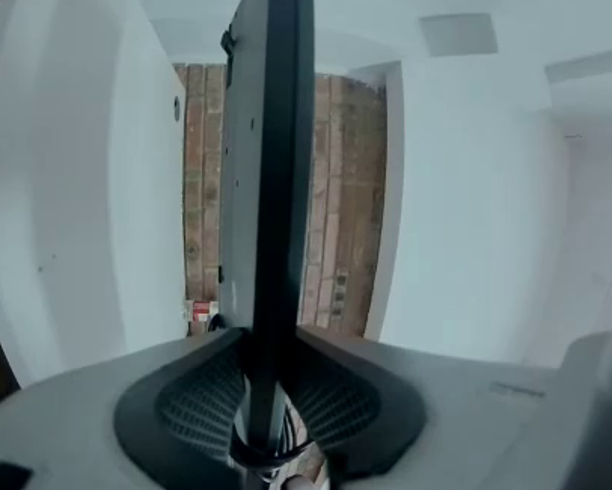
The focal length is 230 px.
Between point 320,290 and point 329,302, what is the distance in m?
0.072

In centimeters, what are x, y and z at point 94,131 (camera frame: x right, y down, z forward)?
(-25.2, -13.6, 17.9)

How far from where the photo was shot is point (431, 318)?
0.896 meters

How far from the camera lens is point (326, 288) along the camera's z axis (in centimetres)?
91.0

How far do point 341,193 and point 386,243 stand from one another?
0.805ft

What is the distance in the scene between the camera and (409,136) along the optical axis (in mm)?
701

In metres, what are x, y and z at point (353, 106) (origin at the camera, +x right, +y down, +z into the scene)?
(0.199, -0.517, 0.783)

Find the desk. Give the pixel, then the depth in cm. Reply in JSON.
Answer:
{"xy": [71, 169], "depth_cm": 15.1}

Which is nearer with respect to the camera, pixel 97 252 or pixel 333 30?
pixel 97 252

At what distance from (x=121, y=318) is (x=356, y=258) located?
810 millimetres

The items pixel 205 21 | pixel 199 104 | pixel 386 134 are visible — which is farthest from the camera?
pixel 386 134

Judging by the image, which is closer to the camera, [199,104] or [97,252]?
[97,252]

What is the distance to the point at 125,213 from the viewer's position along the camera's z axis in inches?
11.27

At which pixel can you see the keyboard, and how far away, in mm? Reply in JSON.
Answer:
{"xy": [281, 109], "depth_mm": 73}

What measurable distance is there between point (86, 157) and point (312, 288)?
81.3 cm

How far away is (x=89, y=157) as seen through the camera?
0.180 metres

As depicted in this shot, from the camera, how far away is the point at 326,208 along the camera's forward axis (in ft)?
2.731

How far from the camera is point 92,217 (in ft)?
0.656

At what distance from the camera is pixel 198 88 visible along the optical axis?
1.926ft
